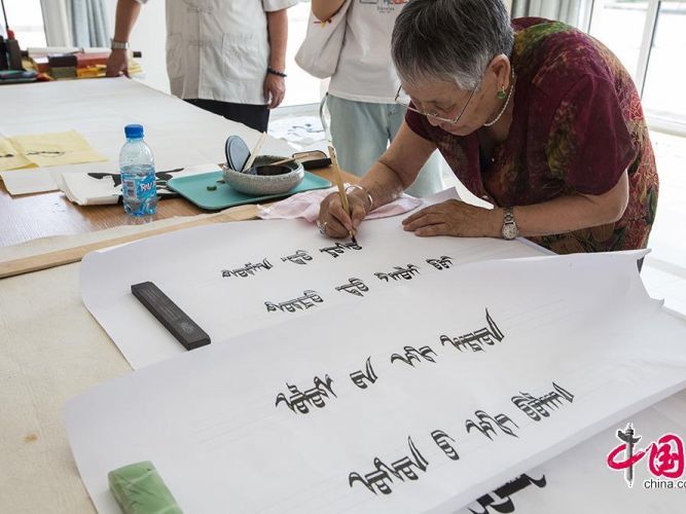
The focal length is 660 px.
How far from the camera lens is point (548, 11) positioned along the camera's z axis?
3914 millimetres

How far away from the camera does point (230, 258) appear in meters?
1.05

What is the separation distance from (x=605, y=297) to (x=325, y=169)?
85cm

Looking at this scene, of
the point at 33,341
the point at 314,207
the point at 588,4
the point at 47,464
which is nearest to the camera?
the point at 47,464

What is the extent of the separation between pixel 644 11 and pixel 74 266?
15.1 ft

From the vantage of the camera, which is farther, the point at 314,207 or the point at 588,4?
the point at 588,4

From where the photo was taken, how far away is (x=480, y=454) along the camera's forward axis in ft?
2.04

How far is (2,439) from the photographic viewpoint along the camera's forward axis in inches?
26.3

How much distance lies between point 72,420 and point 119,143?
1.26 m

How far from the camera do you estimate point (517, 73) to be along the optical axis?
3.66 ft

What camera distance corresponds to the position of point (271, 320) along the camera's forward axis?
87 cm

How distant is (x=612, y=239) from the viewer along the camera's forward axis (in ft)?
4.08

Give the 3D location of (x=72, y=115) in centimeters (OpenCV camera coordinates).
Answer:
(-84, -44, 208)

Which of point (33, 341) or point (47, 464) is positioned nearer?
point (47, 464)

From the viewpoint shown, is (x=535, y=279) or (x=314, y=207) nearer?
(x=535, y=279)

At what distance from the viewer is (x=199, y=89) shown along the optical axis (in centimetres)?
249

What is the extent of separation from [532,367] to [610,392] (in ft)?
0.28

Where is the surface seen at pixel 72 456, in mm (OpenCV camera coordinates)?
(-260, 192, 642)

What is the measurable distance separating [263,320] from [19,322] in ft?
1.06

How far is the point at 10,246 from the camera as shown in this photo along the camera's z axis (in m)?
1.13

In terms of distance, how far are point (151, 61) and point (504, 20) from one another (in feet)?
15.8

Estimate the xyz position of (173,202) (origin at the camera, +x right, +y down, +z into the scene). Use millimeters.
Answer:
(-352, -114, 1383)

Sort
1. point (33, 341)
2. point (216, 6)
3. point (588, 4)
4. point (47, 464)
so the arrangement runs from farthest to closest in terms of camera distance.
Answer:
point (588, 4) > point (216, 6) > point (33, 341) > point (47, 464)
